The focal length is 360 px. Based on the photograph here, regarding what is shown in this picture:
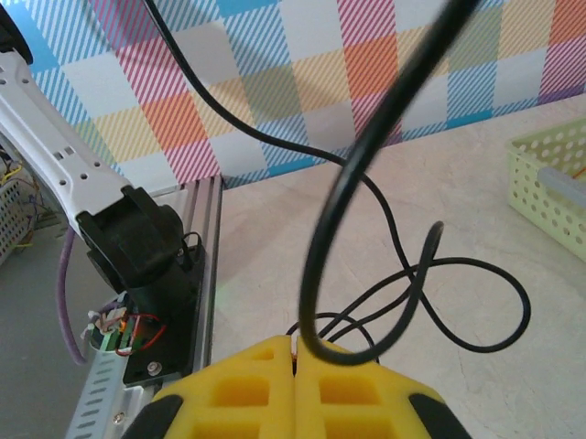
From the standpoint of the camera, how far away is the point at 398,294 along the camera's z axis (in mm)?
369

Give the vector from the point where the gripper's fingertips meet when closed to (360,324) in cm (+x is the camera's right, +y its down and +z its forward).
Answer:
(6.6, 6.3, 24.8)

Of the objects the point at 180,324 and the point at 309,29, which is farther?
the point at 309,29

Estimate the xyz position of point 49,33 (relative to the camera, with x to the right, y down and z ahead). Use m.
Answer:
(-0.349, -0.274, 0.521)

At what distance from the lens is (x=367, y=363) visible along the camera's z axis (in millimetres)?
75

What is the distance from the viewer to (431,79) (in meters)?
0.625

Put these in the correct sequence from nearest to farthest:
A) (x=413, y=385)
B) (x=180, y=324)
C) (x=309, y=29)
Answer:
(x=413, y=385) < (x=180, y=324) < (x=309, y=29)

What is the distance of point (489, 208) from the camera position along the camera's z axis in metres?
0.436

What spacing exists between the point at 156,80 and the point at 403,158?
416 millimetres

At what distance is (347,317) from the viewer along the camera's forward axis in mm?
358

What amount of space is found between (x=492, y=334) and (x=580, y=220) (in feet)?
0.441

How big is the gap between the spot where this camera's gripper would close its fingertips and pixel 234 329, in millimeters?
307

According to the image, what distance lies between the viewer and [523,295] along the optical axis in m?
0.330

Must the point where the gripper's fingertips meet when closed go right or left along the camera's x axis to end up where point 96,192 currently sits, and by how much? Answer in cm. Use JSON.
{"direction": "left", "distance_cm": 18.3}

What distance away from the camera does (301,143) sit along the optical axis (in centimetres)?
66.6

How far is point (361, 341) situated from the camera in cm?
33.6

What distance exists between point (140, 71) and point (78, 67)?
9.2cm

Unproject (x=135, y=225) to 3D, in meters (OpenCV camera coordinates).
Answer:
(-0.144, 0.004, 0.338)

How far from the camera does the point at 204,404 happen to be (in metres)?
0.061

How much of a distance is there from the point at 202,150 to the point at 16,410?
450 mm

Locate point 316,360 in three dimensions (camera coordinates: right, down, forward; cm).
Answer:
(0.6, 2.9, 7.5)

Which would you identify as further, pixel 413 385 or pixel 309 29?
pixel 309 29

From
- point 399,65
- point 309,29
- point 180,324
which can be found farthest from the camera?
point 399,65

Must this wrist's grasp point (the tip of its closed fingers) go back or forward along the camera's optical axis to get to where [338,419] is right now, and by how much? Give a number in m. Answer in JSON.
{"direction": "back", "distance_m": 0.035}

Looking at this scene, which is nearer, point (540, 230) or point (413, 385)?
point (413, 385)

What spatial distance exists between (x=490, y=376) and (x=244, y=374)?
0.943 feet

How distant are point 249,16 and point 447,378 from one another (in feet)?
1.755
